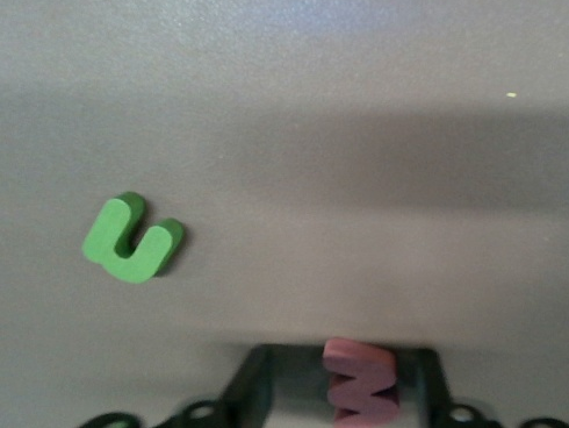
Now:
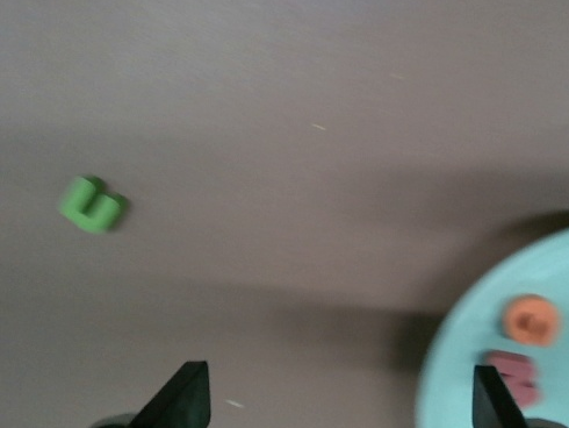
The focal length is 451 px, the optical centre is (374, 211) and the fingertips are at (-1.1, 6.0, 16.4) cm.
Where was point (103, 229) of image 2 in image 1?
[150, 275]
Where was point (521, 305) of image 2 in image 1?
out of view
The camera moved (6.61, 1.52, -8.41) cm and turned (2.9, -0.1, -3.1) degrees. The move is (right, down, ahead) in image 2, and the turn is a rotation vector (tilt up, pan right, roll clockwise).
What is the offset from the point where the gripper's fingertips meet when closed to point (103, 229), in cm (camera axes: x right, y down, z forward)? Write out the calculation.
Same point in image 1: (150, 275)
Lens distortion: small
Without the rotation = (150, 275) rotated by (-2.9, 0.1, 3.1) degrees = (145, 286)
Shift in y = 286 − 229 = 57 px
Pixels from centre = 286 − 211 = 75 px
Depth = (focal length × move down − pixels from centre × move ahead) ÷ shift = (451 × 1.52 − 75 × (-8.41)) ÷ 57 = (685.52 − (-630.75)) ÷ 57 = 1316.27 ÷ 57 = 23.1 cm
Right of the camera ≈ -14.0 cm
Down from the camera ≈ 1.0 cm
From the fingertips = (right, down, depth) − fingertips = (-14.0, 1.0, 23.1) − (-1.1, 6.0, 16.4) = (-12.9, -5.0, 6.7) cm
Is that point where the fingertips would close? no
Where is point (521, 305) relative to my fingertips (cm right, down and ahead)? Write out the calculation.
Same point in image 1: out of view, so can't triangulate
Estimated depth ≈ 22.1 cm
Right of the camera = (x − centre x) × depth ÷ focal length = (521 − 374) × 22.1 ÷ 451 = 7.2 cm
Down from the camera = (y − centre y) × depth ÷ focal length = (305 − 211) × 22.1 ÷ 451 = 4.6 cm
From the fingertips = (right, down, depth) − fingertips = (7.2, 4.6, 22.1) − (-1.1, 6.0, 16.4) = (8.3, -1.4, 5.7) cm
Is that point where the fingertips would close? no
